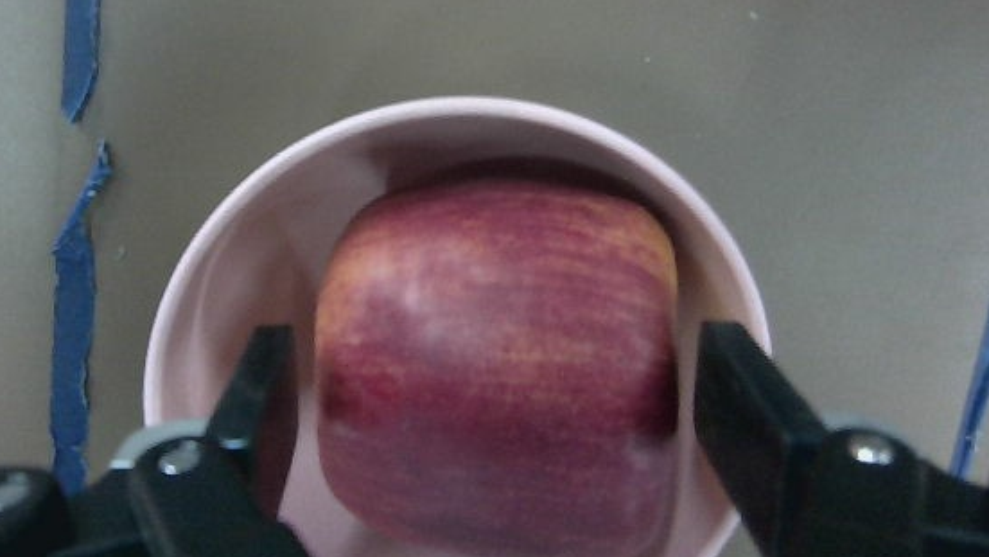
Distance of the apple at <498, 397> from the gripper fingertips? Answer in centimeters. ~2.0 centimeters
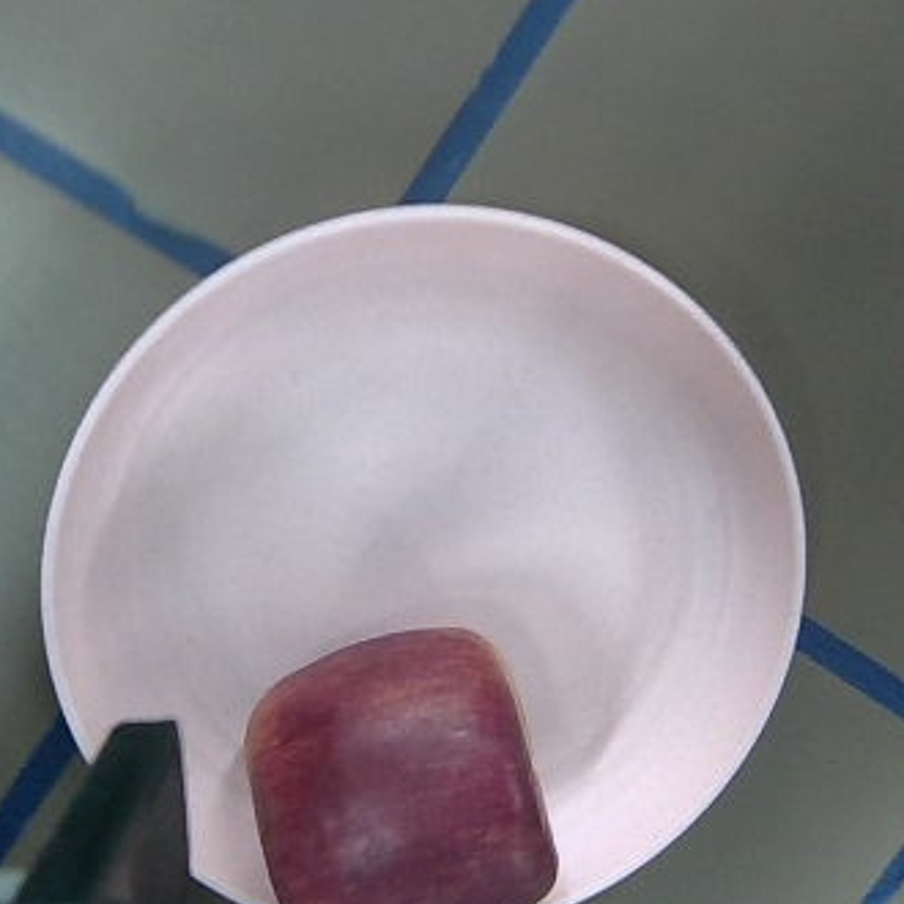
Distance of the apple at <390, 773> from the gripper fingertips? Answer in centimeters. ~13.7 centimeters
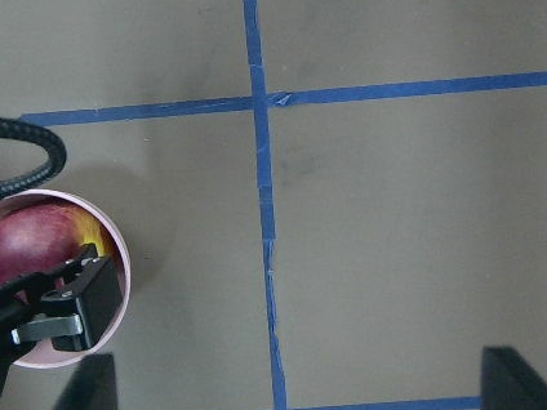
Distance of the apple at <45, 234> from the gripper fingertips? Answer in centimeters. ~25.1 centimeters
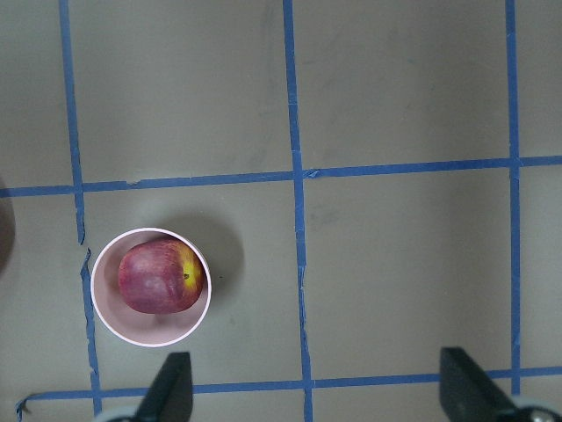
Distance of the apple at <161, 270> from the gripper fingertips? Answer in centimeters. ~25.5 centimeters
